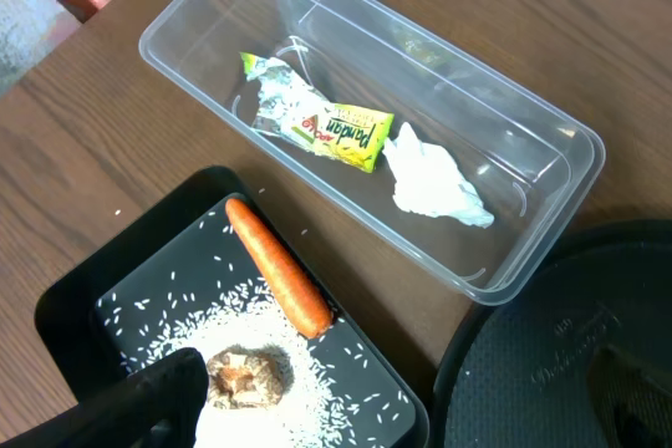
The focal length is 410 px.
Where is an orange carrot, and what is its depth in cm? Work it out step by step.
Position in the image: (280, 264)
Opposite edges: (263, 275), (291, 256)
Apparent span = √((291 - 263)² + (275 - 256)²) = 34 px
True span ≈ 2.6 cm
Distance = focal length × true span / apparent span = 410 × 2.6 / 34 = 31.4 cm
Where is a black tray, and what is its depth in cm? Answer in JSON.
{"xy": [71, 305], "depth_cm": 32.5}
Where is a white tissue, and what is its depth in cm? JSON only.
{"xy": [432, 187], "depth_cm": 31.3}
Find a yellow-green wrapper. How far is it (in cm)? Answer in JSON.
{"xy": [331, 128], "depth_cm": 34.5}
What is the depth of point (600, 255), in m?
0.32
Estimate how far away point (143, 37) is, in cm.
26.6
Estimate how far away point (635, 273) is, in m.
0.31
